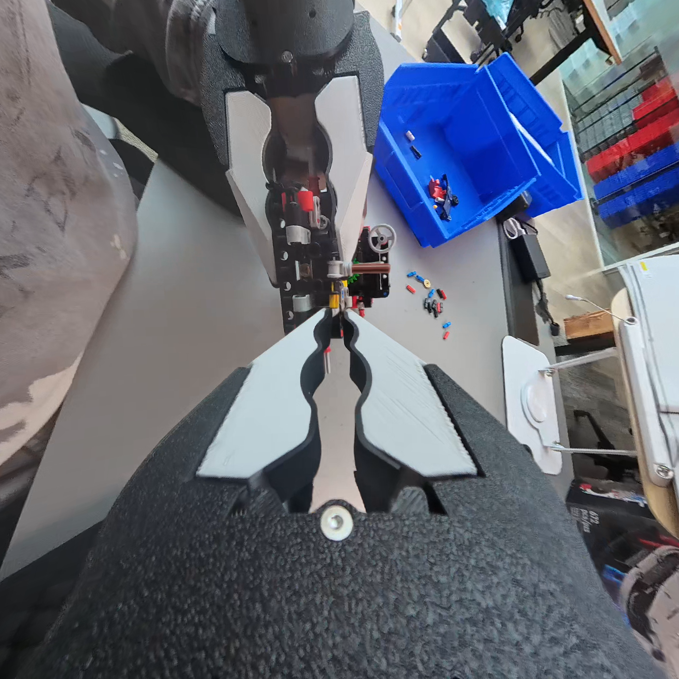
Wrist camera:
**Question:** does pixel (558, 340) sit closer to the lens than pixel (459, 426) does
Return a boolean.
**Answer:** False

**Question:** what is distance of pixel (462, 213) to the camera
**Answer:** 54.2 cm.

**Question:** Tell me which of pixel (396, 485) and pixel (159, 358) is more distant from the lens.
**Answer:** Pixel (159, 358).

